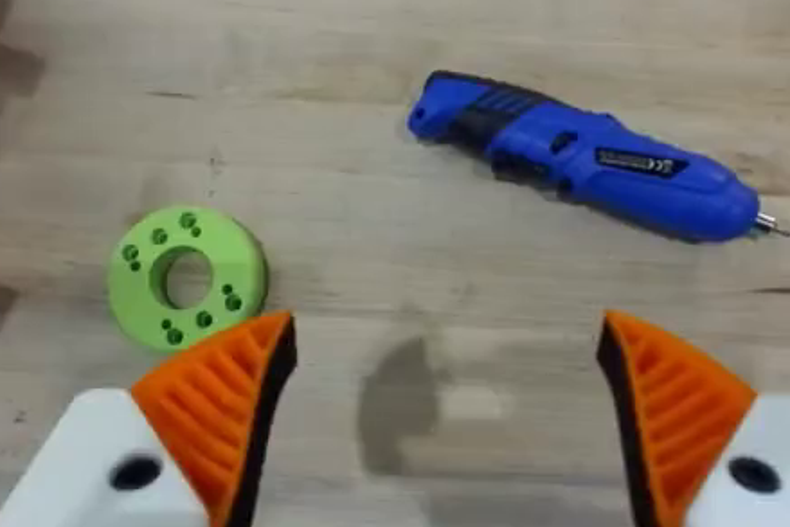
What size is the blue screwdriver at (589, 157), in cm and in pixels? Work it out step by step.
Physical span ~ 22.9 cm
Endpoints: (420, 94), (775, 226)
Apparent span = sqrt((775 - 420)**2 + (226 - 94)**2) = 379 px
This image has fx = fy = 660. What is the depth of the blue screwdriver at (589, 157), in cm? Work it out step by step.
Depth = focal length * physical span / apparent span = 660 * 22.9 / 379 = 39.9 cm
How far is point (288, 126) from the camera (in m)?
0.417
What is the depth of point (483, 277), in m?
0.401
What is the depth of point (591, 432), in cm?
38.7
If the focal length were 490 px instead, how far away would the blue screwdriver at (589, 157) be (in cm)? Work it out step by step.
Depth = focal length * physical span / apparent span = 490 * 22.9 / 379 = 29.6 cm
